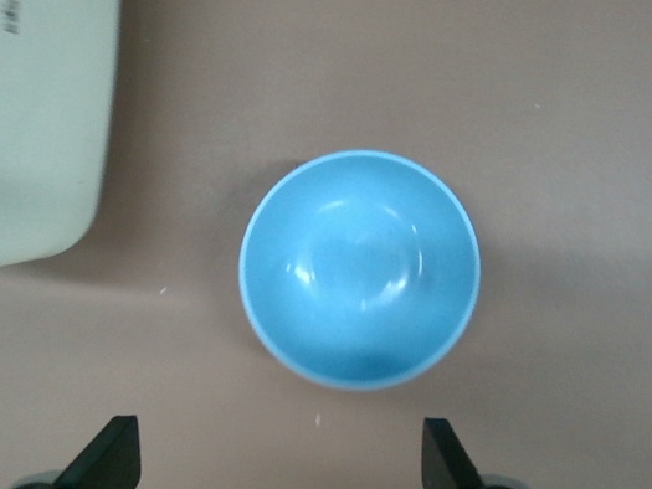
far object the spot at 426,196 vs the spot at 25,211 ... spot at 426,196
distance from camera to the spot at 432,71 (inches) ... 12.5
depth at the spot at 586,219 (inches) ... 12.8
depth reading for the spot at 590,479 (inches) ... 13.2
